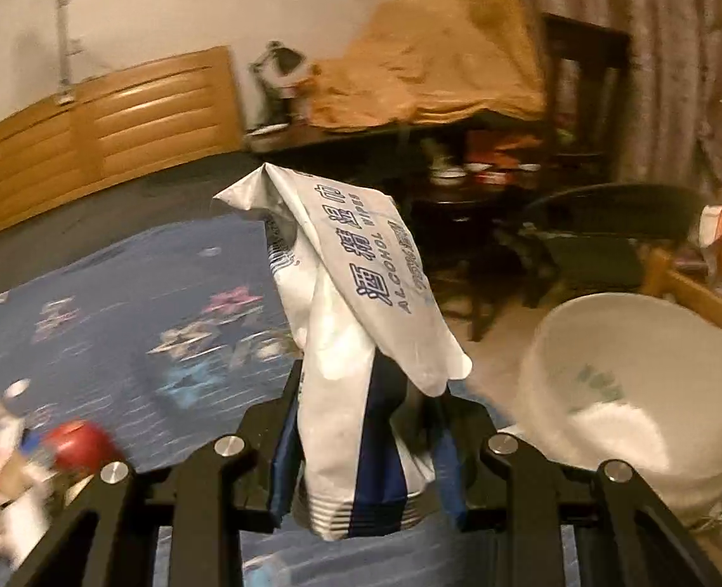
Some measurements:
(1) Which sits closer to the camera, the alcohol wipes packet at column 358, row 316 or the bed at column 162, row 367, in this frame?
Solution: alcohol wipes packet
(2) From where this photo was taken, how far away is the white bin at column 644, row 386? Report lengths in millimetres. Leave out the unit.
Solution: 386
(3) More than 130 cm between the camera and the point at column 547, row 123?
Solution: No.
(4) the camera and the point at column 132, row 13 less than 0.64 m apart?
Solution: No.
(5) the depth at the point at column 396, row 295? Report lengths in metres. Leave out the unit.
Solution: 0.10
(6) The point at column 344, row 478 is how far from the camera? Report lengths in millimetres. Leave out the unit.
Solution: 84
